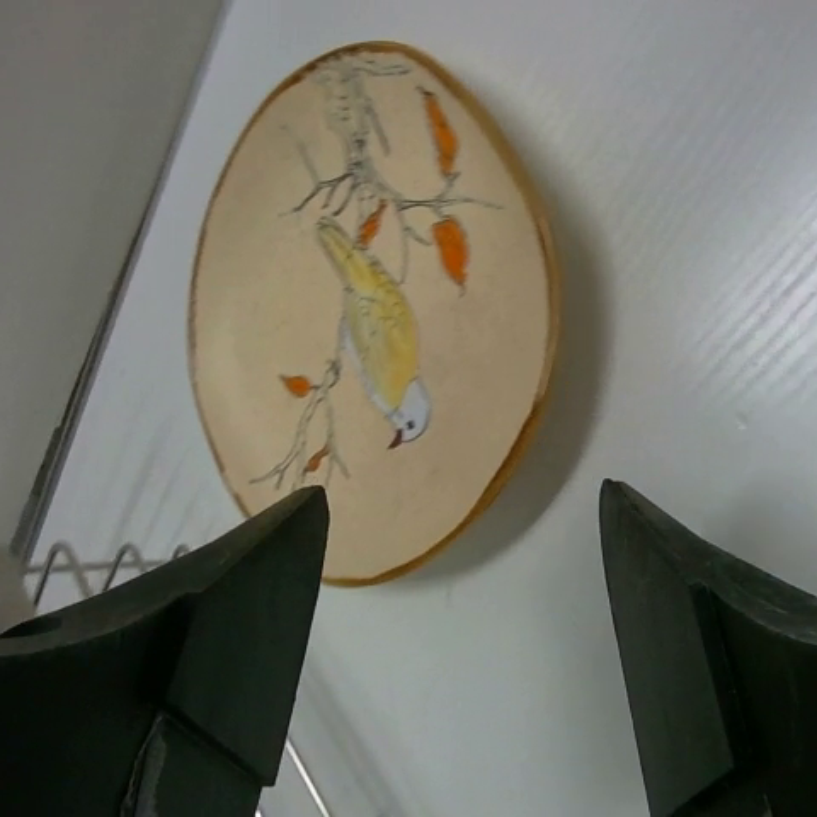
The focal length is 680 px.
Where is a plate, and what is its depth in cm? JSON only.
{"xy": [375, 298], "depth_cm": 25.9}
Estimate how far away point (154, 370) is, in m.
0.397
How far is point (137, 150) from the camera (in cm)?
40.3
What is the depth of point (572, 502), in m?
0.222
